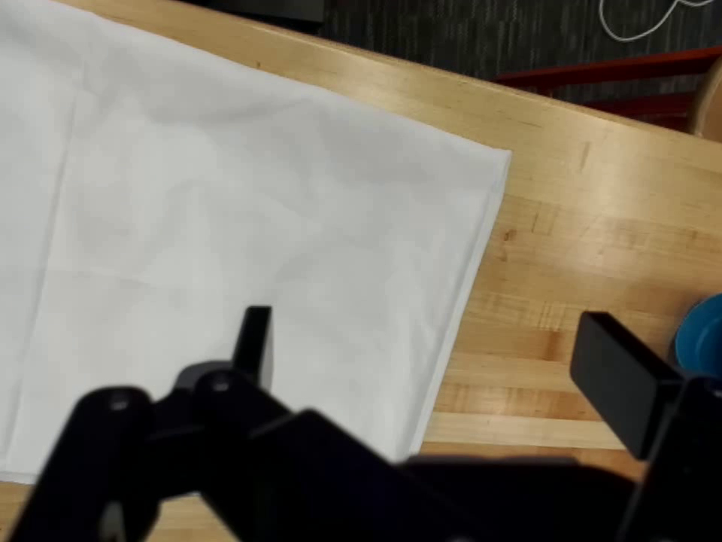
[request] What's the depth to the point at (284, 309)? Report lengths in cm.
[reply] 39.5
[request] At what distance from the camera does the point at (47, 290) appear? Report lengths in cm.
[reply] 34.2
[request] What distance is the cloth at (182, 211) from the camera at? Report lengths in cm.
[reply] 36.1
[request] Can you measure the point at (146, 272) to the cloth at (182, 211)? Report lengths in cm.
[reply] 4.7
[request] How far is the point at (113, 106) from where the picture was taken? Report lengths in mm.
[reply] 336
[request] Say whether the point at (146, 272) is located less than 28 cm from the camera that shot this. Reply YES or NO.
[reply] NO.
